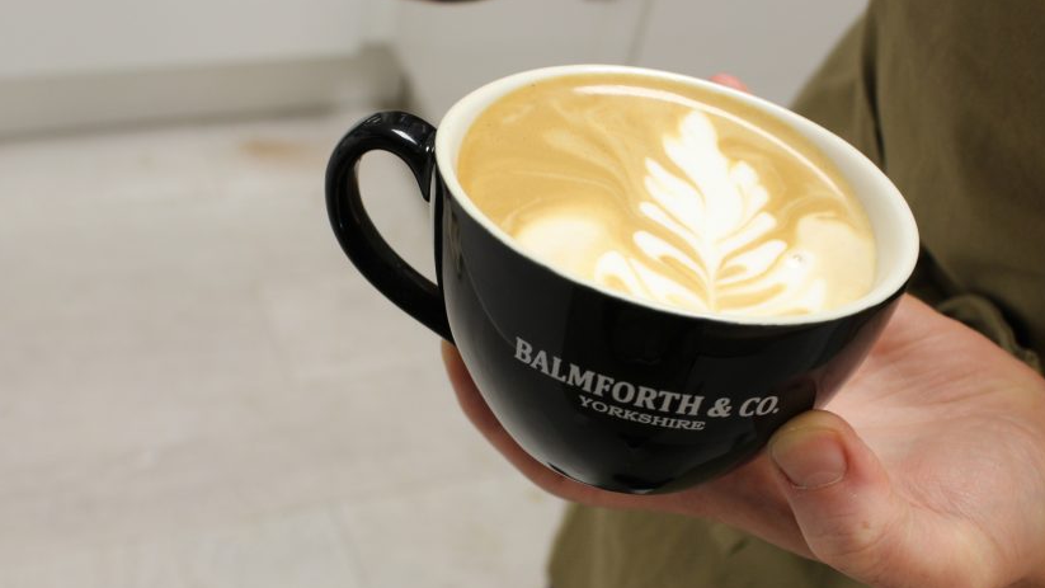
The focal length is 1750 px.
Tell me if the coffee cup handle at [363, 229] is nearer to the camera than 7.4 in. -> no
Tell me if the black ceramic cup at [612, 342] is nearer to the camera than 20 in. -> yes
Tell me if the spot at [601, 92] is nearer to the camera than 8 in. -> no
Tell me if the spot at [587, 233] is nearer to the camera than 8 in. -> no
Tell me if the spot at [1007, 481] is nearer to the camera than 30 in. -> yes
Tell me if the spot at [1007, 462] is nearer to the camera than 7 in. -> no
